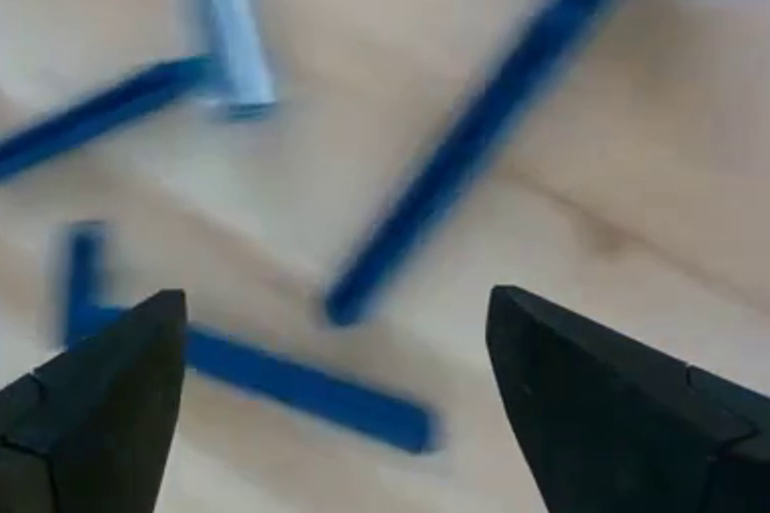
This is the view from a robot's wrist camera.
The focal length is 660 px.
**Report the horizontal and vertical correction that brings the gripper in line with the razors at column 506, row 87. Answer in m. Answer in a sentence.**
Before approaching the razors at column 506, row 87, the arm must first move 0.033 m right and 0.033 m up.

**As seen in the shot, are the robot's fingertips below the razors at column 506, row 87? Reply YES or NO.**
YES.

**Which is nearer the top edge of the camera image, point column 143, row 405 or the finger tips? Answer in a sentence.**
The finger tips are nearer the top of the camera image than point column 143, row 405.

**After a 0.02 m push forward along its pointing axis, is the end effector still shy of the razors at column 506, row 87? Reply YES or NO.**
YES

